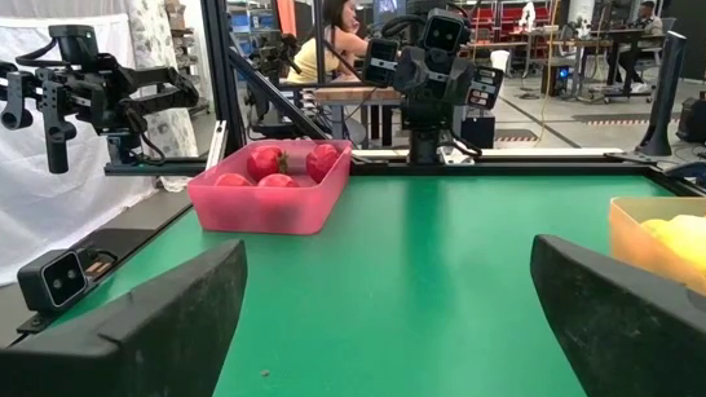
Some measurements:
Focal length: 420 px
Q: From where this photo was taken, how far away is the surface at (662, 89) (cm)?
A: 328.6cm.
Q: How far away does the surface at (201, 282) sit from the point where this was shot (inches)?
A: 3.5in.
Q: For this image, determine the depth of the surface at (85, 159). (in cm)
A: 285.6cm.
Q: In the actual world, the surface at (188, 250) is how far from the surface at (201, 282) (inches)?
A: 18.4in.
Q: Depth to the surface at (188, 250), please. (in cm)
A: 52.1cm.
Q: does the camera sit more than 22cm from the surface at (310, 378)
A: Yes.
